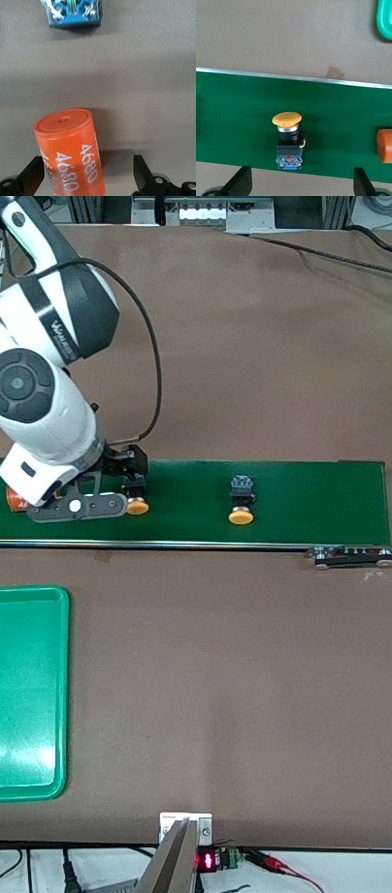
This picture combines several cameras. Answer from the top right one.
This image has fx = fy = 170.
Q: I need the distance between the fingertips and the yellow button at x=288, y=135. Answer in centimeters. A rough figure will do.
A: About 8cm
